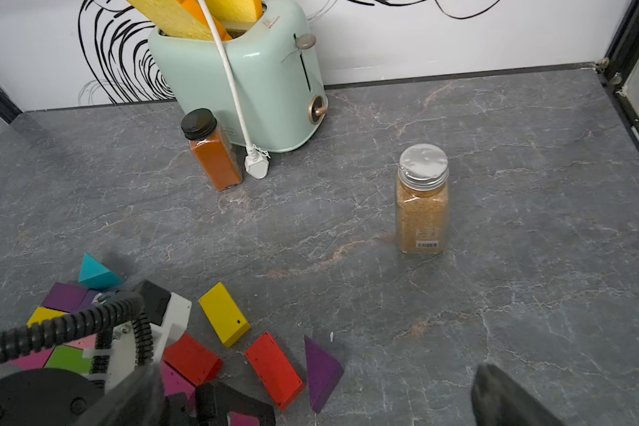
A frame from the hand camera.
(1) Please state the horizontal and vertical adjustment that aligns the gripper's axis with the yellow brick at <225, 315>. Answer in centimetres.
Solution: 10.1 cm left, 18.5 cm down
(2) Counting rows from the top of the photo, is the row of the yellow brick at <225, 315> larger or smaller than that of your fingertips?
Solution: Smaller
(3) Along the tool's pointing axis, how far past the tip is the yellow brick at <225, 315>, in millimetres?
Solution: About 204 mm
